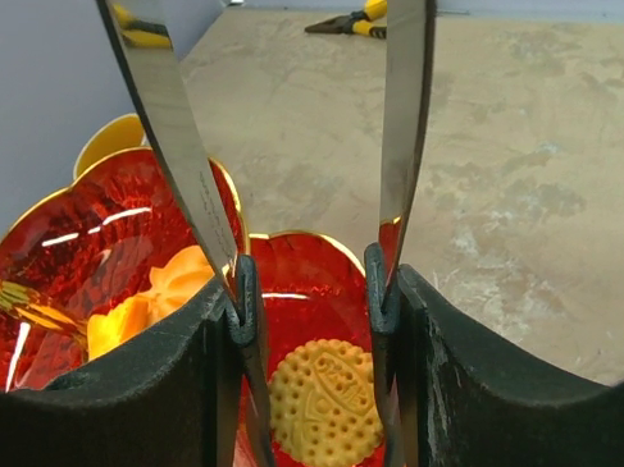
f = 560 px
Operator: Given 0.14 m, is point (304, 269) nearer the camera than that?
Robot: No
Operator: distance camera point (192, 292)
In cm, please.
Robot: 20.0 cm
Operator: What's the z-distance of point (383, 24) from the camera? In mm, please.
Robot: 613 mm
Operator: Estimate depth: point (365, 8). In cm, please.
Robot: 63.3 cm
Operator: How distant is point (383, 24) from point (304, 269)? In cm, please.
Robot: 42.1 cm
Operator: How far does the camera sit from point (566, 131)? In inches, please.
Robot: 17.0 in
